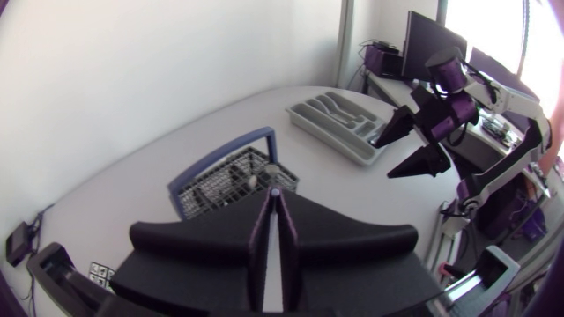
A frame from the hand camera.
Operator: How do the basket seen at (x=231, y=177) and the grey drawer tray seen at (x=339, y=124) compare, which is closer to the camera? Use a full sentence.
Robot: Of the basket seen at (x=231, y=177) and the grey drawer tray seen at (x=339, y=124), the one in front from the camera's view is the basket.
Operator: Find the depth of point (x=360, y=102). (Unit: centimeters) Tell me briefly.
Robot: Looking through the camera, point (x=360, y=102) is about 90.6 centimeters away.
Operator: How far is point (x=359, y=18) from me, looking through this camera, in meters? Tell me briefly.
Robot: The z-distance from the camera to point (x=359, y=18) is 1.357 meters.
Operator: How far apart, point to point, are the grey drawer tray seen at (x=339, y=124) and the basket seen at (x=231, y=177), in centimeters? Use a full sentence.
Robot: Going straight from the grey drawer tray seen at (x=339, y=124) to the basket seen at (x=231, y=177) covers 43.3 centimeters.
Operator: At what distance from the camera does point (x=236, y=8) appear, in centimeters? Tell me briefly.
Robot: Point (x=236, y=8) has a depth from the camera of 65.6 centimeters.
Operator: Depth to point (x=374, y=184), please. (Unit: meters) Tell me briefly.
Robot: Point (x=374, y=184) is at a depth of 0.513 meters.
